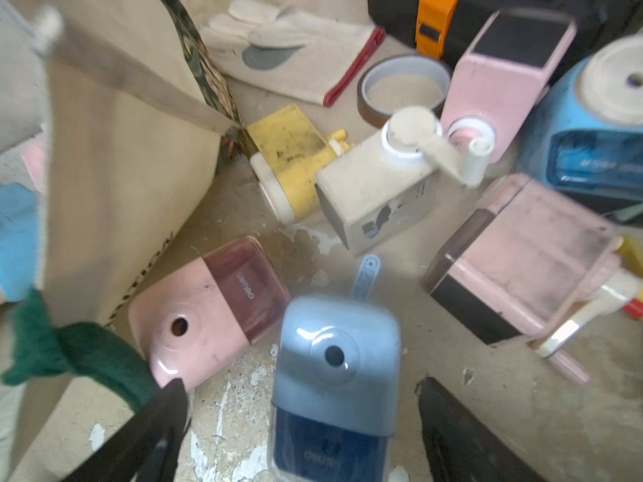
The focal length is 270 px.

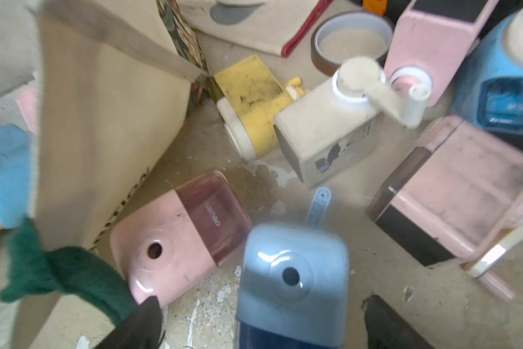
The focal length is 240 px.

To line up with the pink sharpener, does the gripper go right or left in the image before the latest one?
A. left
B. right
A
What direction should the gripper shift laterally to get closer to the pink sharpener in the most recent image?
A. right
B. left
B
